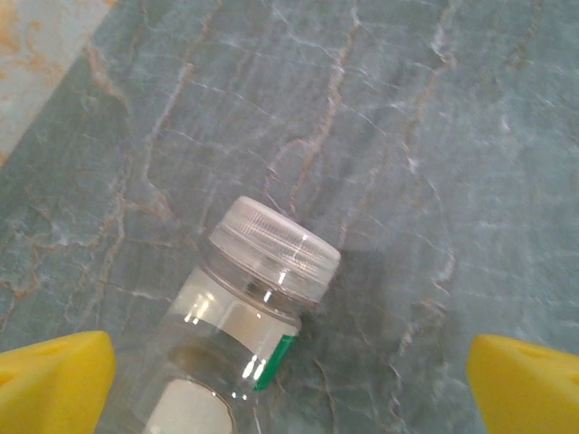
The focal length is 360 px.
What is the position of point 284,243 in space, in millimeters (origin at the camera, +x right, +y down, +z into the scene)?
(0, 7, 101)

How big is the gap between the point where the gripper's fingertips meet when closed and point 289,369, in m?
0.05

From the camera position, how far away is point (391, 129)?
146 millimetres

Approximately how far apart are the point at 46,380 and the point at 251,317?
4.9 centimetres

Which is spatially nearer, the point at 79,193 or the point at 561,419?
the point at 561,419

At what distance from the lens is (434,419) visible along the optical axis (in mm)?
127

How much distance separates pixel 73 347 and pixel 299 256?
0.06 meters

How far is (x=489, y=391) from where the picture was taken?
8.5cm

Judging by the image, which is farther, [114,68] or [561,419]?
[114,68]

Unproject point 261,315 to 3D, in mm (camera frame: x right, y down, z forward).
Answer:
(-7, 28, 102)

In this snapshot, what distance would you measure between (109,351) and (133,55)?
14.3 centimetres

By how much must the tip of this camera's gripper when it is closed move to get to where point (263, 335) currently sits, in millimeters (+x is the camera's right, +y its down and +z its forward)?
(-7, 0, 10)

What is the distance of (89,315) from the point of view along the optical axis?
6.11 inches

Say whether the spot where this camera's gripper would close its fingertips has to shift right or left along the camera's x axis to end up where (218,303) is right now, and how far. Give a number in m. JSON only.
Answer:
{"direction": "left", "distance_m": 0.020}

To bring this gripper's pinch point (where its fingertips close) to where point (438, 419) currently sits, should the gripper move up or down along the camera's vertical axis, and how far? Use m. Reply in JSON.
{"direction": "down", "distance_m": 0.038}

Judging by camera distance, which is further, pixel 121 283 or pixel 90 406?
pixel 121 283

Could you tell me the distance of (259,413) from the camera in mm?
137

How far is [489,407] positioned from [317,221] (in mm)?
83

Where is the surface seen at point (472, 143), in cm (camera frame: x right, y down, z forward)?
(7.4, -2.9, 13.9)

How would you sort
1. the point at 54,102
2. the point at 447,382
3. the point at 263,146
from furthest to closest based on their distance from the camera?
the point at 54,102 > the point at 263,146 > the point at 447,382

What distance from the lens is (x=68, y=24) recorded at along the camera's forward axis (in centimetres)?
17.9

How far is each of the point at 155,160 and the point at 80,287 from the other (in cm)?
6.6

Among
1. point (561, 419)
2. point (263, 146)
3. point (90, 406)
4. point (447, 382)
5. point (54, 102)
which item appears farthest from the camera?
point (54, 102)

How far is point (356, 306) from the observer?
0.14 metres

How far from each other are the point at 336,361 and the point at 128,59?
16.8cm

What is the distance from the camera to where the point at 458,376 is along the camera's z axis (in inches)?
5.02

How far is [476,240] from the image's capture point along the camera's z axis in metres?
0.13
